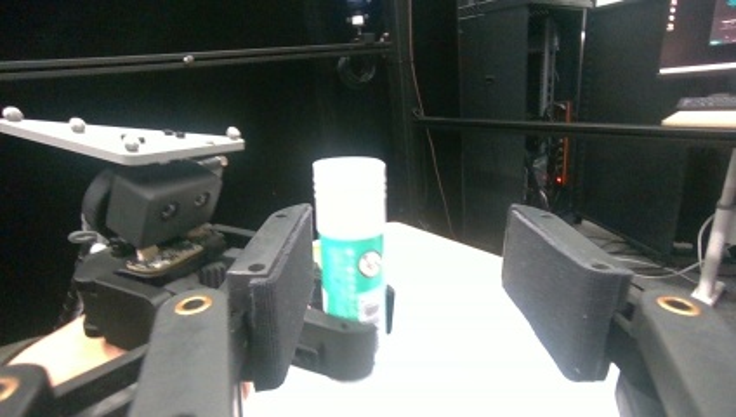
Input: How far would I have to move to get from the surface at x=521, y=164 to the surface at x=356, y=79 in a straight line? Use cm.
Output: 78.1 centimetres
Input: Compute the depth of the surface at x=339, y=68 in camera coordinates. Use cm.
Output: 131.6 centimetres
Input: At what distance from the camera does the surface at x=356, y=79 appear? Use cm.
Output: 137.3 centimetres
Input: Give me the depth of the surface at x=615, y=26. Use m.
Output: 1.662 metres
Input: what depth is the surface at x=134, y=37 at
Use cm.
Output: 92.2 centimetres
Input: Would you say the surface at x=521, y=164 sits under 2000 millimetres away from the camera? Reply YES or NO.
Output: YES
